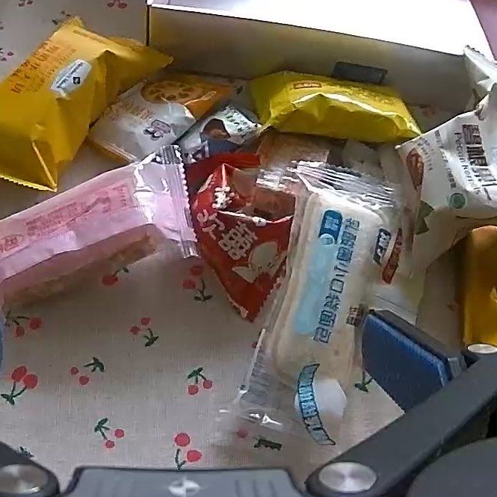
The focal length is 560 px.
Q: After turning this image 90 degrees to the left, is the big yellow packet @ (34, 119) in the top or bottom half?
A: top
B: bottom
A: B
Q: Which way in the image should the small yellow packet @ (291, 102) be dragged so it ends up nearer the big yellow packet @ (34, 119), left or right?
A: left
B: right
A: A
